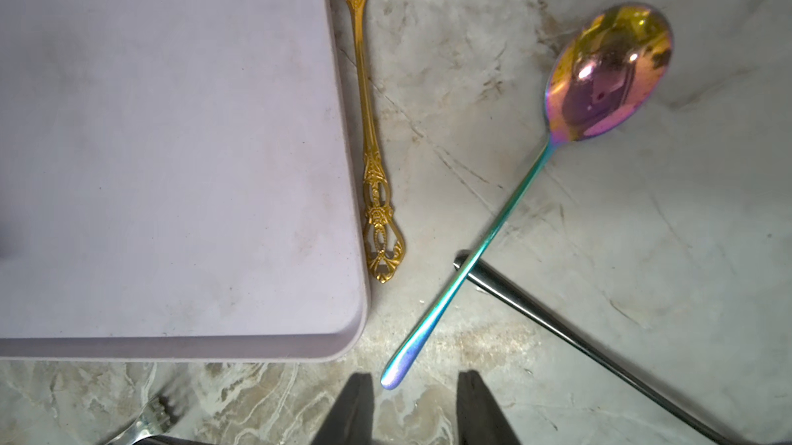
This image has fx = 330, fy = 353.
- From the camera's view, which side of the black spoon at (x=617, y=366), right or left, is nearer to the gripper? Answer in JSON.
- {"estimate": "left"}
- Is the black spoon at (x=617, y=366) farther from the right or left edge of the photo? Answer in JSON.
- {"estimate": "left"}
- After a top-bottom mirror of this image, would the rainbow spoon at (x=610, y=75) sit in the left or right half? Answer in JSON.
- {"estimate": "right"}
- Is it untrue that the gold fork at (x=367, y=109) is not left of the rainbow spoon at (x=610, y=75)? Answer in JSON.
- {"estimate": "yes"}
